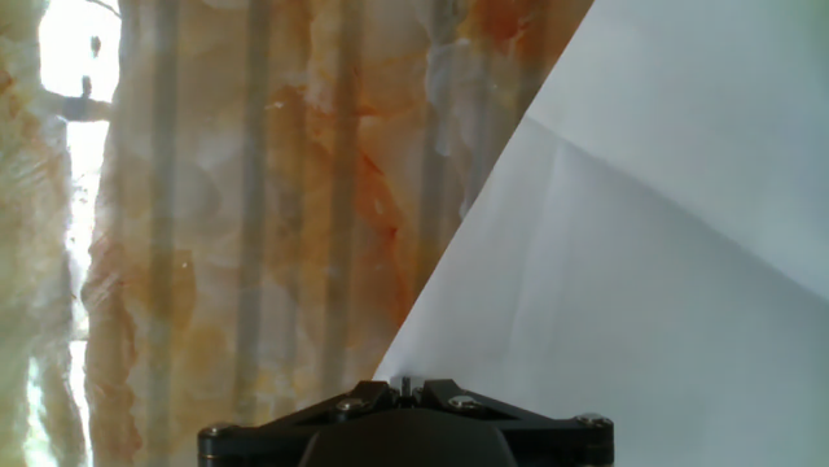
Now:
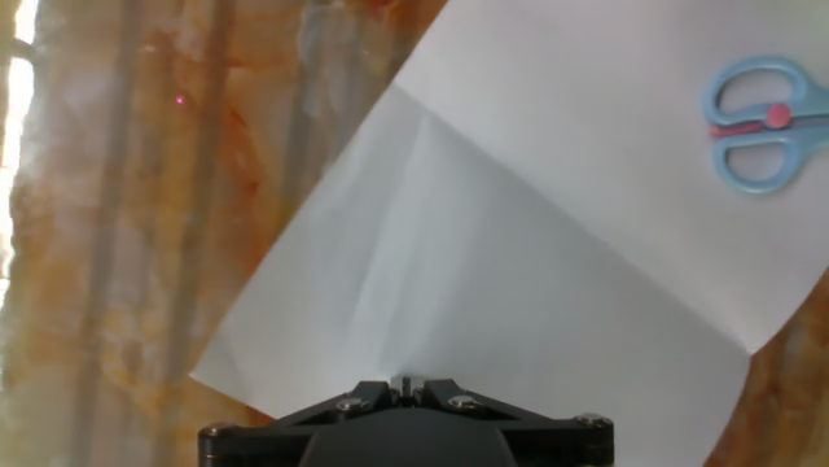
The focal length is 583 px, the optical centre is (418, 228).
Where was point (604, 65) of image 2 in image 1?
[738, 74]
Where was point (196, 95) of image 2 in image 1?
[328, 147]
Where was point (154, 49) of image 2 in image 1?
[283, 105]
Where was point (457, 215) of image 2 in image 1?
[600, 241]
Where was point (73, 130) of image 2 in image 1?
[209, 194]
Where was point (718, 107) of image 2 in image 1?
out of view
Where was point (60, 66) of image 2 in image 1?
[190, 132]
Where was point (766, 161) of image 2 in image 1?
out of view
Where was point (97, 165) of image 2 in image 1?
[236, 226]
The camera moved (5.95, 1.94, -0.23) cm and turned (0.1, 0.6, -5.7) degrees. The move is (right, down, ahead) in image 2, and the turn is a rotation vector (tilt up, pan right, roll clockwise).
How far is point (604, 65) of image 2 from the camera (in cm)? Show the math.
Match in image 1: (738, 74)
Lens distortion: small
Without the rotation = (738, 74) rotated by (-0.1, -0.6, 5.7) degrees = (744, 108)
Disparity in x = 744 - 604 = 140 px
Pixels from centre = 744 - 418 = 326 px
Depth = (focal length × move right - pixels from centre × move ahead) / disparity = (583 × 5.95 - 326 × (-0.23)) / 140 = (3468.85 - (-74.98)) / 140 = 3543.83 / 140 = 25.3 cm
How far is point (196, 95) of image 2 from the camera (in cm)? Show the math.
Match in image 1: (328, 147)
Lens distortion: small
Without the rotation = (328, 147) rotated by (-0.1, -0.6, 5.7) degrees = (330, 139)
Disparity in x = 330 - 196 = 134 px
Pixels from centre = 330 - 418 = -88 px
Depth = (focal length × move right - pixels from centre × move ahead) / disparity = (583 × 5.95 - (-88) × (-0.23)) / 134 = (3468.85 - 20.24) / 134 = 3448.61 / 134 = 25.7 cm
